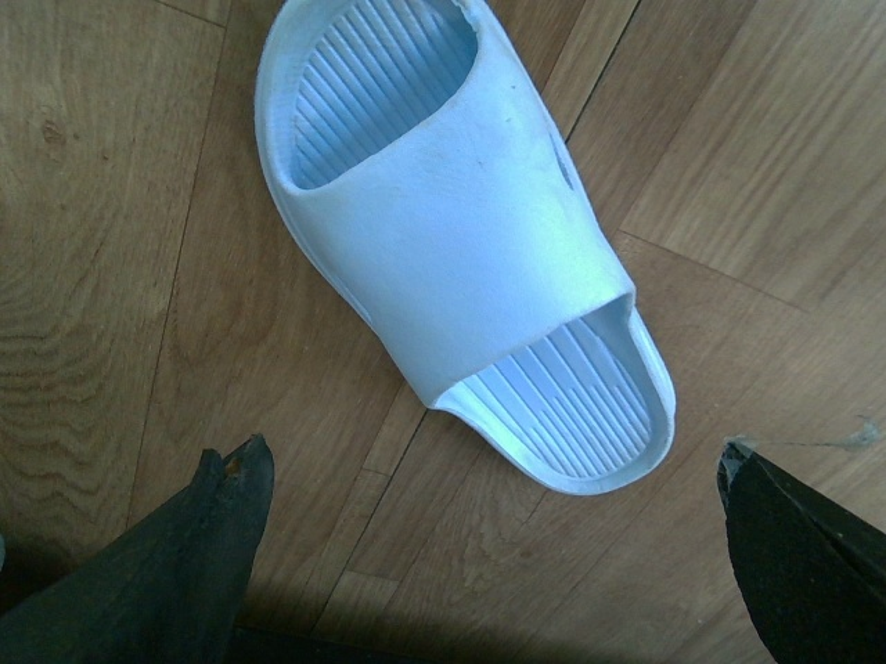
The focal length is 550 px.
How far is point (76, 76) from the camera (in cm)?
18.8
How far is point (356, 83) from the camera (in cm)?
17.8
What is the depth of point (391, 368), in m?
0.256
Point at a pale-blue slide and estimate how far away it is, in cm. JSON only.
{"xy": [457, 235], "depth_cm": 16.5}
